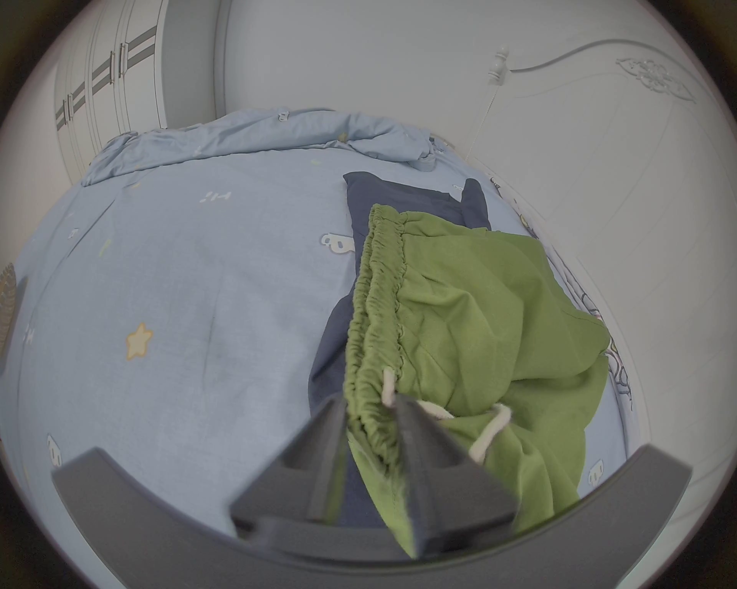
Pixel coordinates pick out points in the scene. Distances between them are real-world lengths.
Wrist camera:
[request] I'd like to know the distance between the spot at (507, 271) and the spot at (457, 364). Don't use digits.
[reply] Eight centimetres.
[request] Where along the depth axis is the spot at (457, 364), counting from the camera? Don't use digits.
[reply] Eleven centimetres.
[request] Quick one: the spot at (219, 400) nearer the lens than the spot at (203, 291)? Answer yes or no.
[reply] Yes.
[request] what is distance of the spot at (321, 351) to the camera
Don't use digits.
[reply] Fourteen centimetres.
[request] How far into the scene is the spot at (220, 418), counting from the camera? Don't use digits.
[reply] Ten centimetres.
